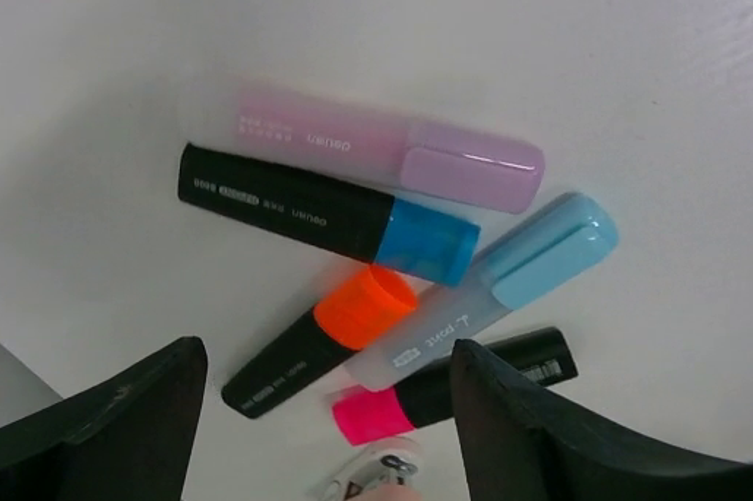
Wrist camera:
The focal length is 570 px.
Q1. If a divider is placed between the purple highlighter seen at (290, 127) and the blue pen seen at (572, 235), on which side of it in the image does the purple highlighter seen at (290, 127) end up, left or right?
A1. left

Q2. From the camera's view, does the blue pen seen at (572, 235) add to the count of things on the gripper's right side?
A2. yes

